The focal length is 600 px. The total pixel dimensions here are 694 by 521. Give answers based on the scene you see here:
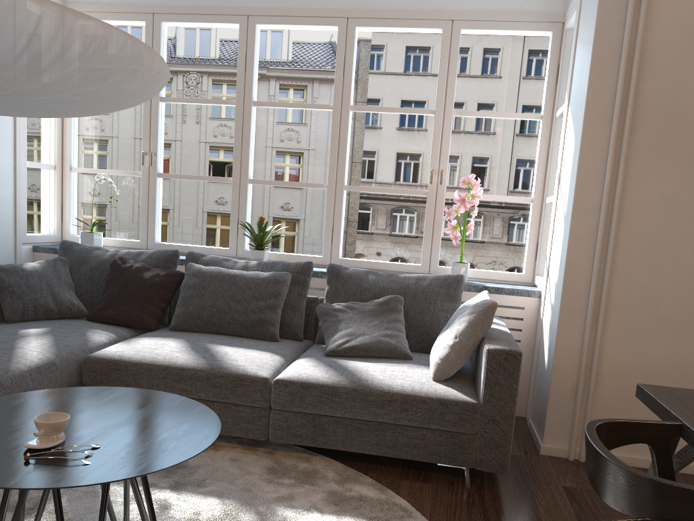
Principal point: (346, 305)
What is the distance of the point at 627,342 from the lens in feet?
9.96

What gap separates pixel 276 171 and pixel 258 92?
789 cm

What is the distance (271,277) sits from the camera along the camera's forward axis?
3521 millimetres

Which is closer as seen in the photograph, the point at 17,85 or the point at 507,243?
the point at 17,85

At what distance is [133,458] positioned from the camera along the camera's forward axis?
1.61 m

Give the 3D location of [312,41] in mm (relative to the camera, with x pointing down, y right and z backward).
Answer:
(-25207, -3272, -57303)

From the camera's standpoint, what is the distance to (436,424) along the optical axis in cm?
266

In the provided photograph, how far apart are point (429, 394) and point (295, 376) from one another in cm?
63

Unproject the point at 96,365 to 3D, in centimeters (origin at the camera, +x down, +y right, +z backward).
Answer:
(29, -121, -290)

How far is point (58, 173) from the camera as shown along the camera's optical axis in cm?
441

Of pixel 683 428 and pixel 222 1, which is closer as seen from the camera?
pixel 683 428

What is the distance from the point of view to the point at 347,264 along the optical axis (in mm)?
4181

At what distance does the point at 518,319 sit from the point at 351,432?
160 centimetres

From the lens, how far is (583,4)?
323 cm

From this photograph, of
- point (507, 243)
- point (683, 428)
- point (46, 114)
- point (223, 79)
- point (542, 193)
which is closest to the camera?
point (683, 428)

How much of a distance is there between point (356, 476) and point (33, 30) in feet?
6.78

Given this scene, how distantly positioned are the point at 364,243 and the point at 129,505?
57646mm

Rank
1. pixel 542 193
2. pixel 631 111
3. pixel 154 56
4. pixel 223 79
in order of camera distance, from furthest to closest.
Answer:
pixel 223 79
pixel 542 193
pixel 631 111
pixel 154 56

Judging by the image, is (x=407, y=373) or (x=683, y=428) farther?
(x=407, y=373)

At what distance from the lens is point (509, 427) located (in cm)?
262

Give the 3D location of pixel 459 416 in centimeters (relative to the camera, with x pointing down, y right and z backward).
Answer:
(49, 49, -264)

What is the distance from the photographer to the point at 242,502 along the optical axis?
7.82 feet

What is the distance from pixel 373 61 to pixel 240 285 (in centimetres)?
5863
